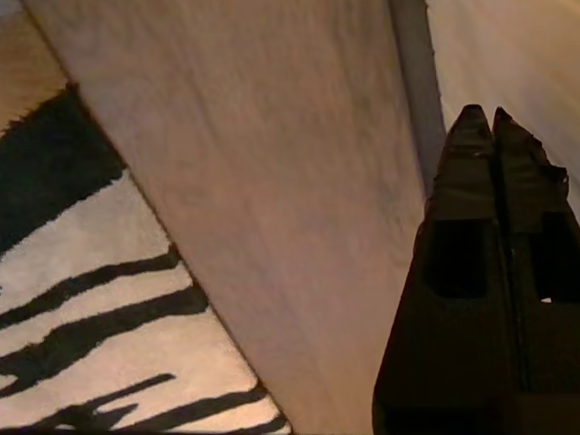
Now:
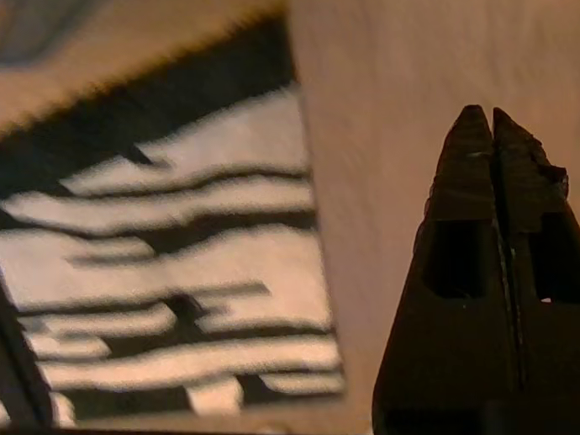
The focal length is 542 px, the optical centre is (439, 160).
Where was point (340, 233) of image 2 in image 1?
[236, 300]
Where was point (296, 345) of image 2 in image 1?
[225, 413]
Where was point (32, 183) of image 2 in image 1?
out of view
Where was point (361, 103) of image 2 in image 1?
[214, 168]
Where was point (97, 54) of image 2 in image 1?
out of view
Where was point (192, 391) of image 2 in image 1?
out of view
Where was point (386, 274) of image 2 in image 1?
[302, 323]
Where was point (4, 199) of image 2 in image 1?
out of view
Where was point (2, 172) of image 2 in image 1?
out of view
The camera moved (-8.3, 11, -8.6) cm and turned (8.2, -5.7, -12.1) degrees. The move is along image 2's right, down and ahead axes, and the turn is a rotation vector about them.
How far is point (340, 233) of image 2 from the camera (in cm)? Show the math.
Match in image 1: (236, 300)
Lens distortion: small
With the camera's turn undone = (236, 300) rotated by (-8.2, 5.7, 12.1) degrees = (255, 338)
Shift in y = 338 - 233 = 105 px
Pixels from centre = 338 - 160 = 178 px
Depth = (focal length * move down - pixels from centre * move ahead) / shift = (542 * 11 - 178 * (-8.6)) / 105 = (5962 - (-1530.8)) / 105 = 7492.8 / 105 = 71.4 cm
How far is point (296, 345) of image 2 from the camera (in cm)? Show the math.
Match in image 1: (225, 413)
Lens distortion: small
With the camera's turn undone = (225, 413) rotated by (-8.2, 5.7, 12.1) degrees = (214, 453)
Shift in y = 453 - 345 = 108 px
Pixels from centre = 453 - 160 = 293 px
Depth = (focal length * move down - pixels from centre * move ahead) / shift = (542 * 11 - 293 * (-8.6)) / 108 = (5962 - (-2519.8)) / 108 = 8481.8 / 108 = 78.5 cm
